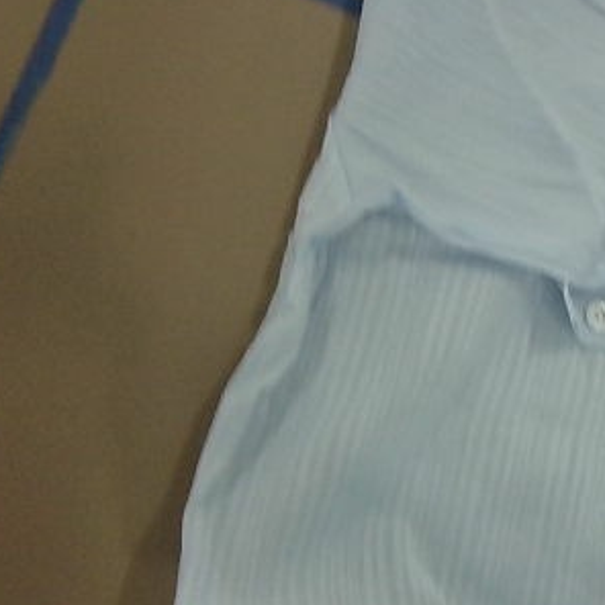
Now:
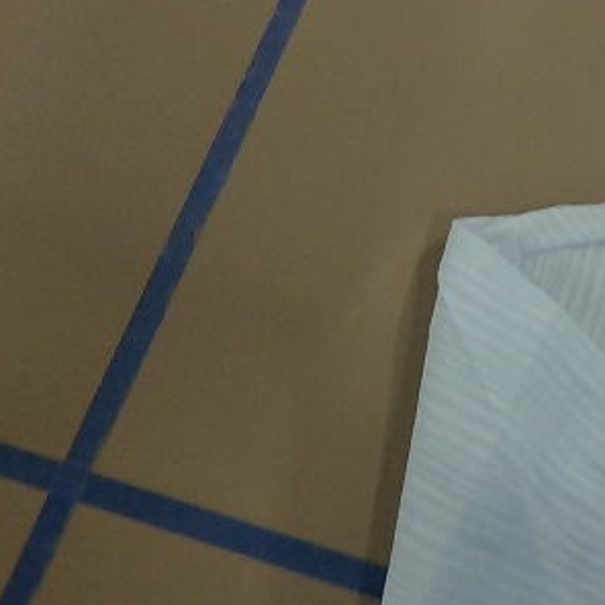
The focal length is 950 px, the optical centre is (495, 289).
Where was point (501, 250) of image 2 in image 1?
out of view
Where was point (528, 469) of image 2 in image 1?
out of view
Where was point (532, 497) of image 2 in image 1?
out of view
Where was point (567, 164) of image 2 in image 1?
out of view
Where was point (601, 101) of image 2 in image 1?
out of view
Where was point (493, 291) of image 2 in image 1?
out of view
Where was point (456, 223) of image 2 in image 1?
out of view
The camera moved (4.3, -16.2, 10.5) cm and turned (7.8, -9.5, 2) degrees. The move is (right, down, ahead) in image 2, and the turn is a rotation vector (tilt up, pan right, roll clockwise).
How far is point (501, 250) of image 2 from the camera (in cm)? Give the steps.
In image 1: out of view, so can't triangulate
Depth ≈ 35.4 cm
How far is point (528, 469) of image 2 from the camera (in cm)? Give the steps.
In image 1: out of view, so can't triangulate
Depth ≈ 32.7 cm
